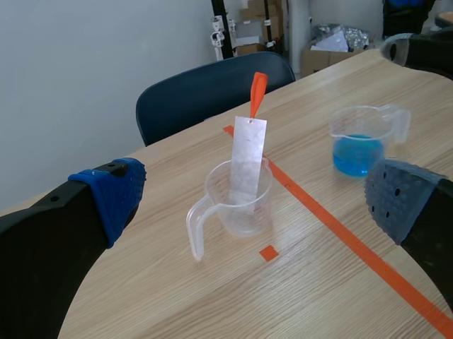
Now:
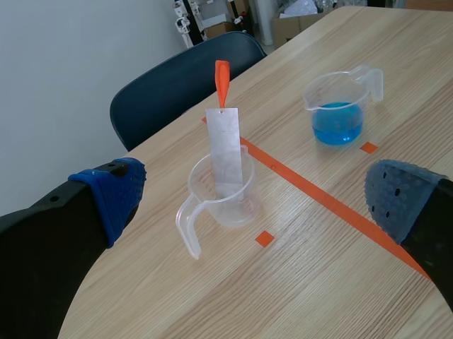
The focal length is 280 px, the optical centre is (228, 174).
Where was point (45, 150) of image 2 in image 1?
[63, 130]
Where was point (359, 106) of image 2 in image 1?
[382, 143]
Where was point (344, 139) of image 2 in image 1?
[362, 171]
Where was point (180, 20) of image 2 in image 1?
[215, 34]
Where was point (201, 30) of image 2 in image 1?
[233, 47]
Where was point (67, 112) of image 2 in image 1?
[92, 99]
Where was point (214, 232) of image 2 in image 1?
[219, 238]
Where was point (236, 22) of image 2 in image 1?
[268, 45]
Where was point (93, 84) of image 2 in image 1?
[122, 77]
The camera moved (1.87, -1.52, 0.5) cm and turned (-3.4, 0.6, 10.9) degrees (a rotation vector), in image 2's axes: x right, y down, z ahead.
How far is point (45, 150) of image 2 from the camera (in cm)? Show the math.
Same point in image 1: (63, 130)
Lens distortion: small
Corrected for the turn = (63, 130) rotated by (3.4, -0.6, -10.9) degrees = (51, 145)
Shift in x = 51 - 45 = 6 px, too small to triangulate
Depth ≈ 104.7 cm
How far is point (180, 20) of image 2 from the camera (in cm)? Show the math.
Same point in image 1: (215, 34)
Lens distortion: small
Corrected for the turn = (215, 34) rotated by (3.4, -0.6, -10.9) degrees = (183, 18)
Shift in x = 183 - 180 = 3 px, too small to triangulate
Depth ≈ 171.7 cm
